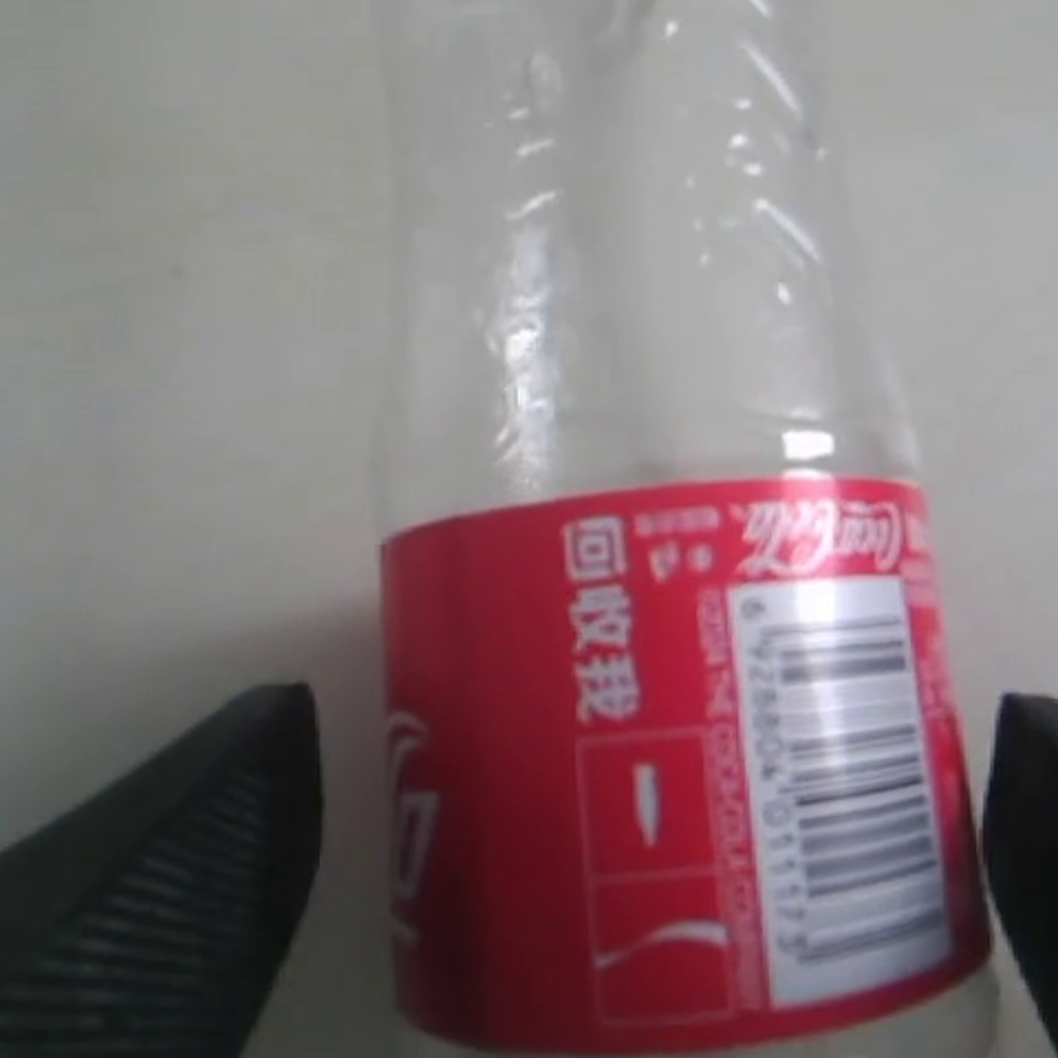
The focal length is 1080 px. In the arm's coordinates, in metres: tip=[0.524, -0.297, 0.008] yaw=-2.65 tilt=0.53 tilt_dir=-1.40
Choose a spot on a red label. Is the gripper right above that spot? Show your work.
Red label: at (664, 752)
Spot straight below the gripper: (672, 769)
Gap right in the image ≈ -0.006 m
Gap up in the image ≈ 0.004 m
Image right, in the arm's axes = (cos(yaw), sin(yaw)) = (cos(-2.65), sin(-2.65)) = (-0.882, -0.472)
Image up, in the arm's axes = (-sin(yaw), cos(yaw)) = (0.472, -0.882)
Move = gap right × image right + gap up × image up = -0.006 × (-0.882, -0.472) + 0.004 × (0.472, -0.882) = (0.007, -0.001) m
New position = tip + move = (0.524, -0.297) + (0.007, -0.001) = (0.531, -0.298) m
Length of the move = √(0.007² + (-0.001)²) = 0.007 m
Lined up (within 0.02 m)? 0.007 < 0.02, so yes
